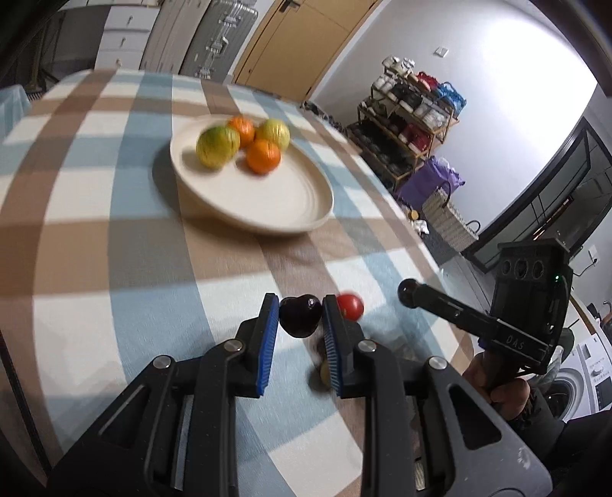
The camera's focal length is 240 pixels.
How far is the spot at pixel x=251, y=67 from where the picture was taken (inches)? 69.7 inches.
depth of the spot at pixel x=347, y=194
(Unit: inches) 14.7 inches.
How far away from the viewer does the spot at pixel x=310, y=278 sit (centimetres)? 21.8 centimetres.
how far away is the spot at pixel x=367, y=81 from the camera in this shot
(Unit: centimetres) 183.8 centimetres.
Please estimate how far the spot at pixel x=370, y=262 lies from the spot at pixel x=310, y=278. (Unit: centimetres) 10.4 centimetres.
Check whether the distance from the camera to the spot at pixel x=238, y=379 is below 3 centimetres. Nope.
